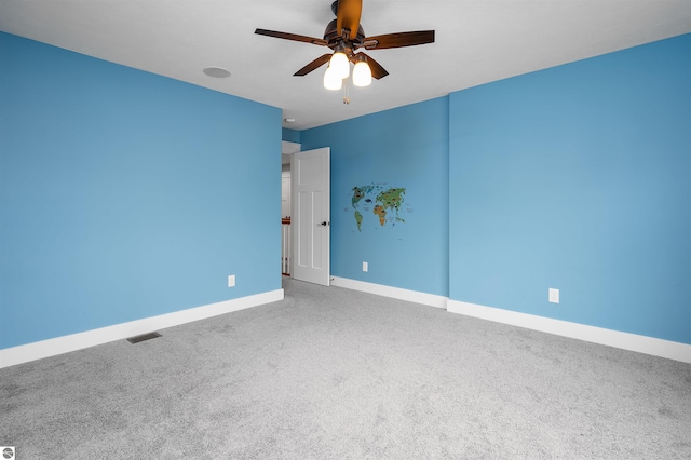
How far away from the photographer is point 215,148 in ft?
12.2

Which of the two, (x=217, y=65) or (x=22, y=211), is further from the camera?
(x=217, y=65)

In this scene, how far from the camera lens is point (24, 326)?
2570mm

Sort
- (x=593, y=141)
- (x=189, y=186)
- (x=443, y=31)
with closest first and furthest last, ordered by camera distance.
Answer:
(x=443, y=31) → (x=593, y=141) → (x=189, y=186)

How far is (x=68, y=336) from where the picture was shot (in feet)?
9.03

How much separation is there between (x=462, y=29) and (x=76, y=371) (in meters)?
3.64

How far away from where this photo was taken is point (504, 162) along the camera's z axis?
11.2 ft

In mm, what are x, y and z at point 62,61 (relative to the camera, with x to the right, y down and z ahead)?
(-2252, -1342, 2717)

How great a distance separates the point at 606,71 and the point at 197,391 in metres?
3.94

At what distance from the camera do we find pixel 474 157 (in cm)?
363

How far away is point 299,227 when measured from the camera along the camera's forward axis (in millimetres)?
5445

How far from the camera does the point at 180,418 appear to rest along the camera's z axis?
185 centimetres

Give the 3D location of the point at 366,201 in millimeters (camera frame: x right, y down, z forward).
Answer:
(293, -398, 4762)

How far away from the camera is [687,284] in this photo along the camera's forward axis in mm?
2566

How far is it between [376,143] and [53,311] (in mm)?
3783

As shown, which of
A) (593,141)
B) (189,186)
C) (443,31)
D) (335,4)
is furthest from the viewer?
(189,186)

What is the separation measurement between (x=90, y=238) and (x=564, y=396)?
3680 millimetres

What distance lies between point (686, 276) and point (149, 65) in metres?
4.70

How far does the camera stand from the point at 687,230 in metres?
2.56

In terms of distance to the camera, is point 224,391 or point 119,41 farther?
point 119,41

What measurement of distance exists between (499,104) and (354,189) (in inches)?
84.9

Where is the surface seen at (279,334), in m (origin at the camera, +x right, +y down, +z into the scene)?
(-0.61, 0.95, 3.13)

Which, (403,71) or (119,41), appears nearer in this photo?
(119,41)
